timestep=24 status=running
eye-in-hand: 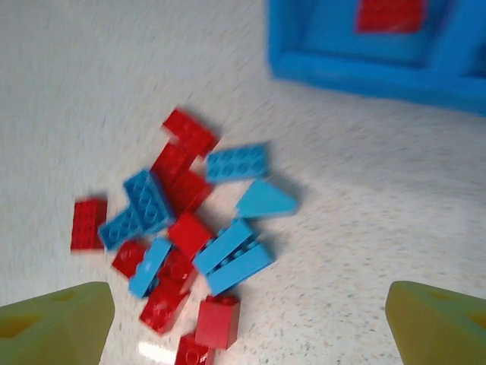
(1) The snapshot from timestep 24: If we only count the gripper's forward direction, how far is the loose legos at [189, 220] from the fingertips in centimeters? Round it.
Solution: 18
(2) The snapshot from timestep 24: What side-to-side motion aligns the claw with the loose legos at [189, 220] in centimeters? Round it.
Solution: left 6
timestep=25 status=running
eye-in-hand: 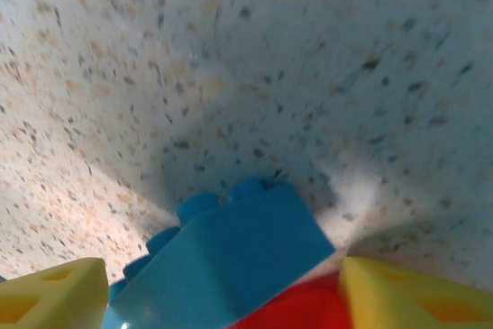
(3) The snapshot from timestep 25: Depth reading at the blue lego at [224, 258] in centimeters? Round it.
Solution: 7
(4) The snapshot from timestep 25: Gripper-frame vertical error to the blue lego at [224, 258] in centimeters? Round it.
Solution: up 2
